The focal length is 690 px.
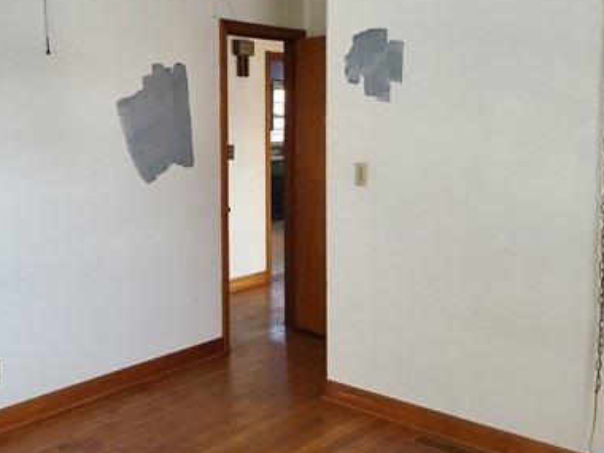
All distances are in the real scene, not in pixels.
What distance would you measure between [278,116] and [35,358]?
4.03 m

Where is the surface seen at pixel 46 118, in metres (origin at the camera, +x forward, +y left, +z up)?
(3.16, 1.21, 0.51)

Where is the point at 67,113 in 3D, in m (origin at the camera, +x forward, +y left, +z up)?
(3.24, 1.14, 0.55)

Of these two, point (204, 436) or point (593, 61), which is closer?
point (593, 61)

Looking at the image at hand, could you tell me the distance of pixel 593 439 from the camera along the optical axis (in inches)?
112

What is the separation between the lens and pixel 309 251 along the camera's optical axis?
15.2 ft

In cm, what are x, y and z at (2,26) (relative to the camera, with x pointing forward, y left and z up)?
(294, 135, 90)

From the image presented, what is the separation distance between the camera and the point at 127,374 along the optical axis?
3679 mm

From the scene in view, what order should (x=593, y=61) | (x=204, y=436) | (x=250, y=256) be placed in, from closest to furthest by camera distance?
(x=593, y=61) → (x=204, y=436) → (x=250, y=256)

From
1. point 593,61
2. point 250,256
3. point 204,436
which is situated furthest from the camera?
point 250,256

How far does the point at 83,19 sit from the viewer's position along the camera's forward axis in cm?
326

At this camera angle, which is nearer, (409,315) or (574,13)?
(574,13)

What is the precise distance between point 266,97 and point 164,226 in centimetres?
232

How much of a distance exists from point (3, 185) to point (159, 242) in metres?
1.00

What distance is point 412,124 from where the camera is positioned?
10.4 feet

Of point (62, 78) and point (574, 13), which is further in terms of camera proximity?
point (62, 78)

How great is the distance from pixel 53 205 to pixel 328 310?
1.46 metres

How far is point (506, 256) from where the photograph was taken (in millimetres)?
2978

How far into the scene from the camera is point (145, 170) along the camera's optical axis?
365 centimetres

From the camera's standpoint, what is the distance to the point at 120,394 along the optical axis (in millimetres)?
3593

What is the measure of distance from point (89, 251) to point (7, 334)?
567mm

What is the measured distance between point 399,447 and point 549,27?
6.05 feet

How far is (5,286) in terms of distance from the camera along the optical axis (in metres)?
3.07
